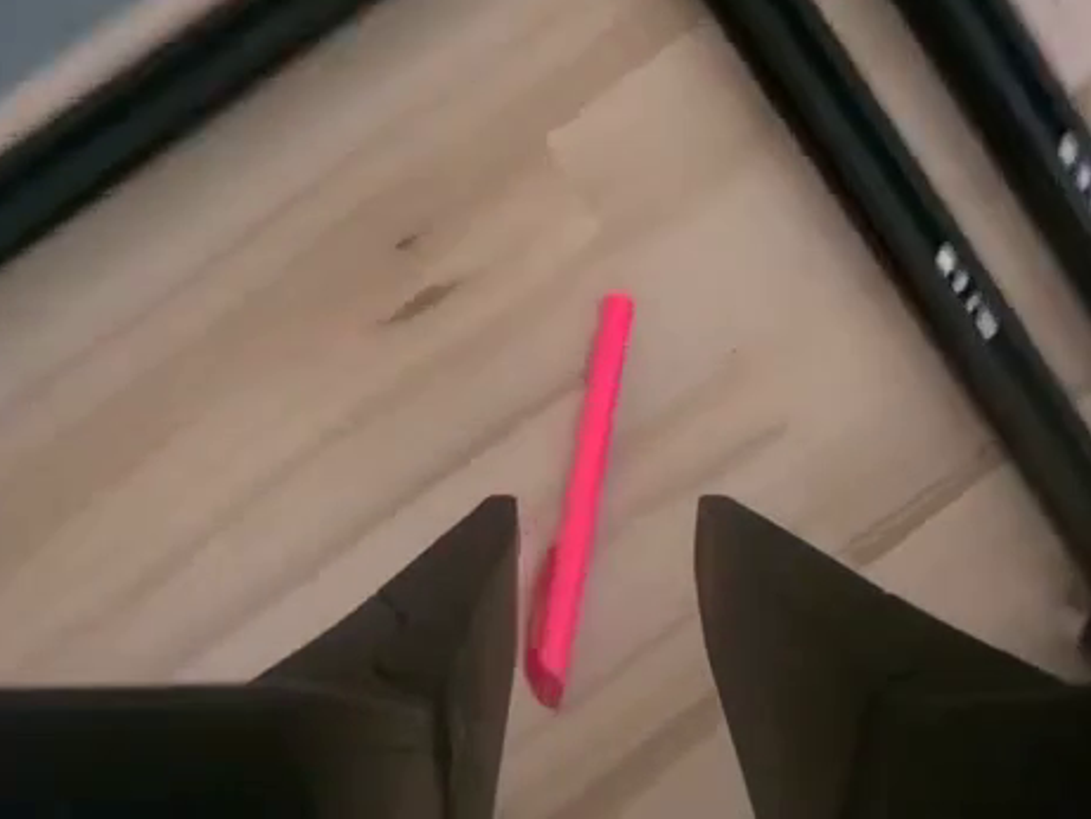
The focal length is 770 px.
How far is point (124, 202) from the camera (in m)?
0.244
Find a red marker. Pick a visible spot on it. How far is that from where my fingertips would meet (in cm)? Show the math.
Where the fingertips would meet: at (614, 528), depth ≈ 10.9 cm
Red marker: at (583, 493), depth ≈ 25.5 cm
Forward = object depth - fingertip depth = 25.5 - 10.9 = 14.6 cm
Right of the fingertips ≈ 0.4 cm
Down from the fingertips ≈ 1.3 cm
Distance = √(forward² + right² + down²) = √(14.6² + 0.4² + 1.3²) = 14.7 cm
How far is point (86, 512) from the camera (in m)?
0.248
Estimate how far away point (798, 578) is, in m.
0.078
